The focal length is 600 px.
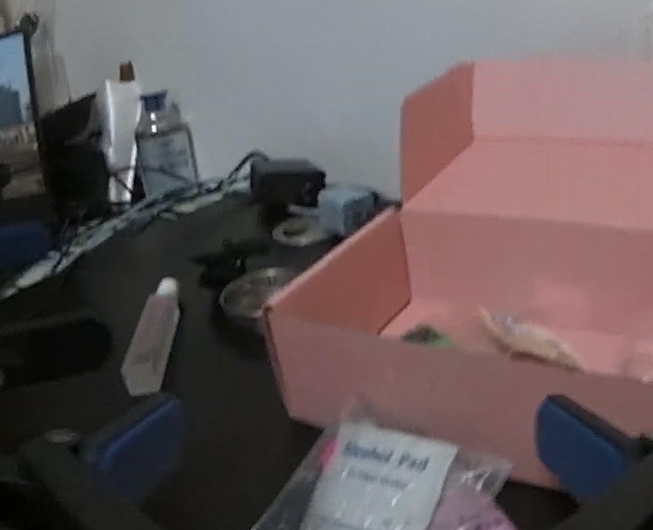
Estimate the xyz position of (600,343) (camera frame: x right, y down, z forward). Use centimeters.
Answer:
(13.7, 4.0, 27.6)

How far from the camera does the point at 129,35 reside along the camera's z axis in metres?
0.775

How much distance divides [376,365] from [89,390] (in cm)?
17.6

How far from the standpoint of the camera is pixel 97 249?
0.528m

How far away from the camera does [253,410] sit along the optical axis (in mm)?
278

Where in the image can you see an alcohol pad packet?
(380, 489)

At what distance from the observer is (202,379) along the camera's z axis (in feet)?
1.010

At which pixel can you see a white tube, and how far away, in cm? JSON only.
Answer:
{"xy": [151, 335], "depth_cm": 32.8}

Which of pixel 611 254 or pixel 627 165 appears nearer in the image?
pixel 611 254

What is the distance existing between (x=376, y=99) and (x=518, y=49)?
0.495 feet

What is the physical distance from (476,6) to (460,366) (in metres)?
0.338

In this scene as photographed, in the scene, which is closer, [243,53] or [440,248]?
[440,248]

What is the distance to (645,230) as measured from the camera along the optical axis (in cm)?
25.3

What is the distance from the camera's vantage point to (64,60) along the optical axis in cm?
94.5

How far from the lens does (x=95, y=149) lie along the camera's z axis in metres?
0.739

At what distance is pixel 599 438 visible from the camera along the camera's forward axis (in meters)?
0.101

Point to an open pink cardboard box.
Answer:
(514, 355)

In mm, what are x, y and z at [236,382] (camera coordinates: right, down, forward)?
(-46, 60, 303)

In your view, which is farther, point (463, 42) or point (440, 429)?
point (463, 42)

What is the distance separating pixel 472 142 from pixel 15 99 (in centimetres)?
54.6
